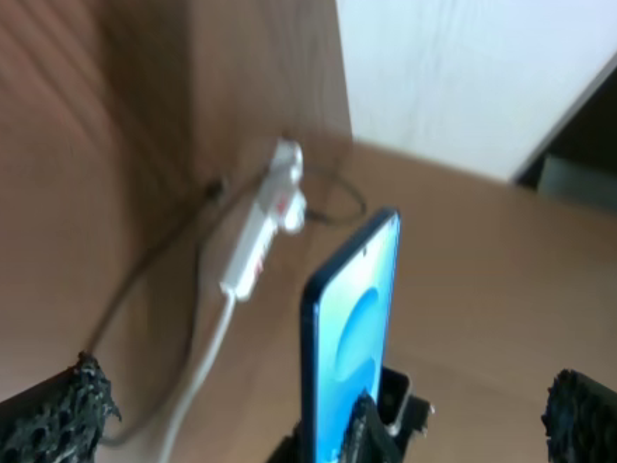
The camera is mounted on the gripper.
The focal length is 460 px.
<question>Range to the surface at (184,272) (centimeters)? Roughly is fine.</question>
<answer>47 centimeters</answer>
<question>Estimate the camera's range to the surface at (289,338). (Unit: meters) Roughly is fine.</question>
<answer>0.99 meters</answer>
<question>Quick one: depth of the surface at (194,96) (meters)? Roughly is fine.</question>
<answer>0.37 meters</answer>
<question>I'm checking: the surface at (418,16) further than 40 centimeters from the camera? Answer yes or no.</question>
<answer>Yes</answer>
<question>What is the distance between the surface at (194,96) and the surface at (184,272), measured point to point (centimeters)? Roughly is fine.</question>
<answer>18 centimeters</answer>
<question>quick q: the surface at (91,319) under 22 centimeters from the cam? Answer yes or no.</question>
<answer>No</answer>
